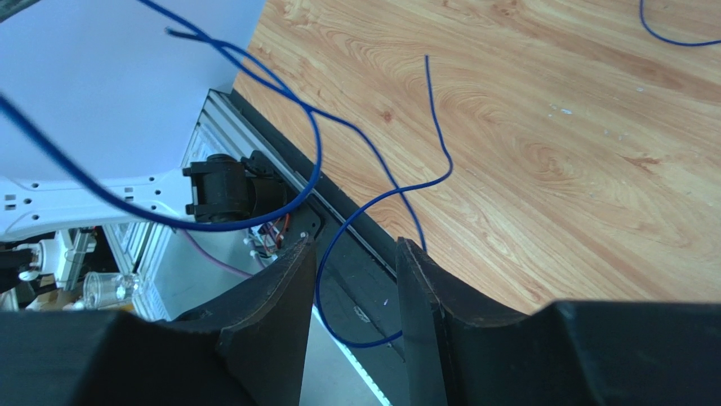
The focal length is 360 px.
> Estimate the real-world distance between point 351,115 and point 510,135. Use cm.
About 21.2 cm.
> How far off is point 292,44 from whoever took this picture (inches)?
About 22.5 in.
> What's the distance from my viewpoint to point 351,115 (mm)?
About 491 mm.
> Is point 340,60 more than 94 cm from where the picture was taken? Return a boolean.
False
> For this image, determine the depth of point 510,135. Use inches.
About 14.2 in.
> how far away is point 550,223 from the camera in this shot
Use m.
About 0.335 m.
